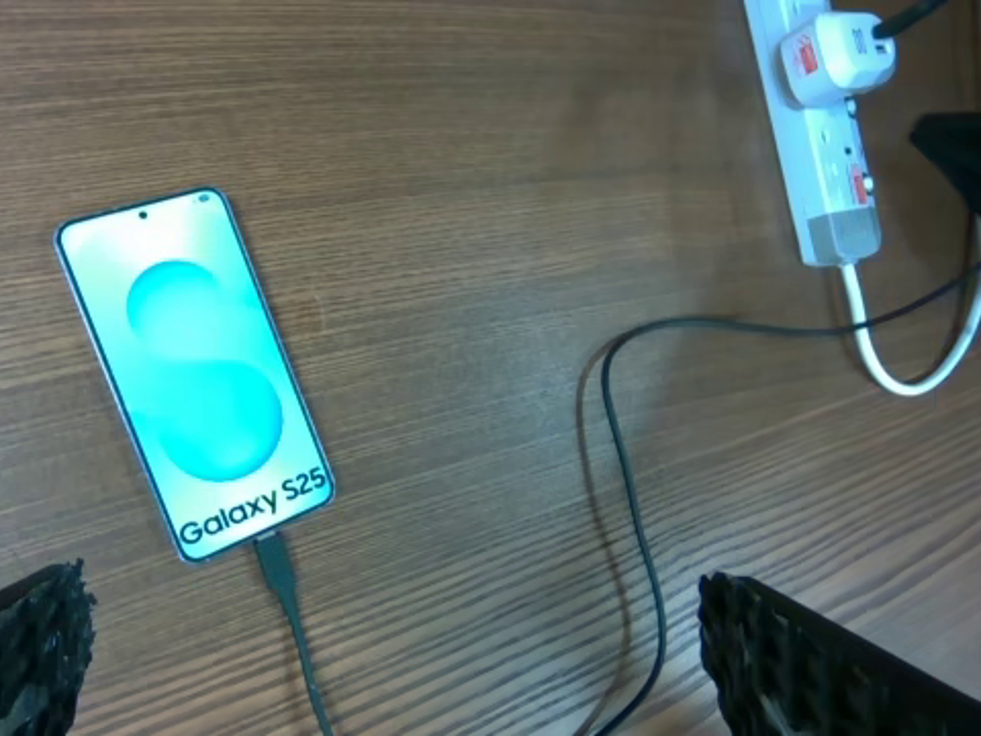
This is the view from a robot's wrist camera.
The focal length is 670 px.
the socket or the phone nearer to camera It looks like the phone is nearer.
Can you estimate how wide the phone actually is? About 6.9 cm.
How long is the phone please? My estimate is 14.4 cm.
